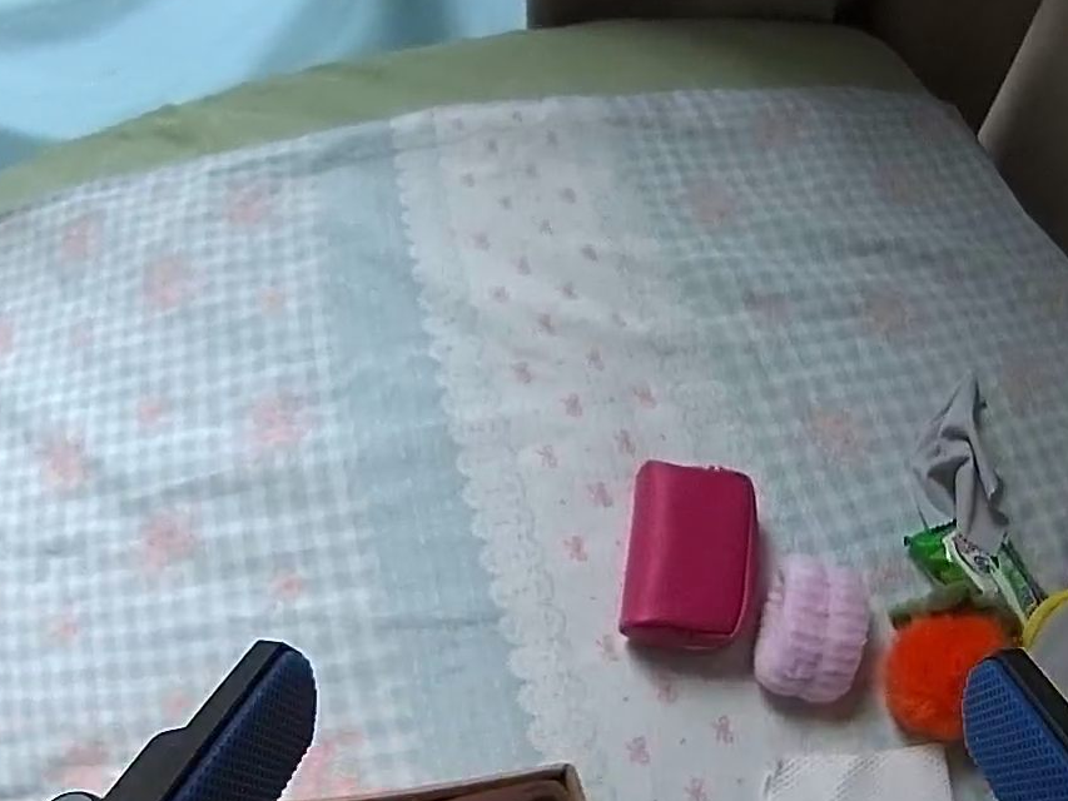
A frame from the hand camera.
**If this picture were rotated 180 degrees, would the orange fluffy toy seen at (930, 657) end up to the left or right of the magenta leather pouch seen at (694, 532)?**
left

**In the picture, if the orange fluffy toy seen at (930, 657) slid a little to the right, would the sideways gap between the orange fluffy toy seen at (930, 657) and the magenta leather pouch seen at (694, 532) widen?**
yes

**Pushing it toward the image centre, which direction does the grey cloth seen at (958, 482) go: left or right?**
left

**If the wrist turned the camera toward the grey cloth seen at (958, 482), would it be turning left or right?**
right

